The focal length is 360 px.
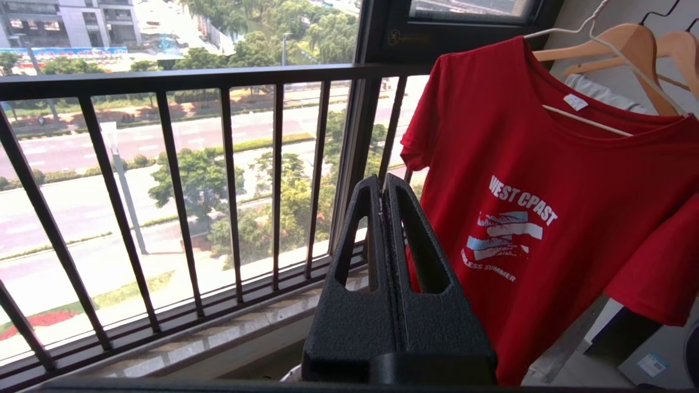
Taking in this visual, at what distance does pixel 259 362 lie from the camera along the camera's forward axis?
4.185 feet

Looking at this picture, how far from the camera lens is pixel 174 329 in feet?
3.516

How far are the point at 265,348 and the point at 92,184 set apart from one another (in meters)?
0.783

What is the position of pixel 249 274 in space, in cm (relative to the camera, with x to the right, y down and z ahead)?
(-36.3, 23.7, 120.9)

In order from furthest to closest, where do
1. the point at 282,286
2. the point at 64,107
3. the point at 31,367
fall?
1. the point at 282,286
2. the point at 31,367
3. the point at 64,107

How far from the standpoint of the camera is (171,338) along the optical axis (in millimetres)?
1077

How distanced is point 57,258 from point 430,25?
3.467ft

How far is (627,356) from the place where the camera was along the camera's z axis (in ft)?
4.887

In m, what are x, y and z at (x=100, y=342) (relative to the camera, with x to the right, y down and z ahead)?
(-0.711, 0.380, 0.976)

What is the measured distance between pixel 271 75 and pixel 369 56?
259 millimetres

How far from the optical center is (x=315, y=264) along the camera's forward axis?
134.8 cm

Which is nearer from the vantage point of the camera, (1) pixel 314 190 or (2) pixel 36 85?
(2) pixel 36 85

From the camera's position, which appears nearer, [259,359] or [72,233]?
[72,233]

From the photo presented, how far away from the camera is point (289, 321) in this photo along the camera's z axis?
1245 mm

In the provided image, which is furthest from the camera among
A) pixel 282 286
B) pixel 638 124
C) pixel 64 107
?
pixel 282 286

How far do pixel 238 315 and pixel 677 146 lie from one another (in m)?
1.175

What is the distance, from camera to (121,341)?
1.010 metres

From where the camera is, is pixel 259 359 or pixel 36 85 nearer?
pixel 36 85

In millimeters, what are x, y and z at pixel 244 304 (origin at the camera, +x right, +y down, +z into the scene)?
(-375, 331, 1187)

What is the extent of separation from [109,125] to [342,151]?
58.9 centimetres

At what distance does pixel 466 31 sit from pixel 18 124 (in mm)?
1042

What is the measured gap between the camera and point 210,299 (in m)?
1.153

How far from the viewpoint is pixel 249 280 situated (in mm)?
1224
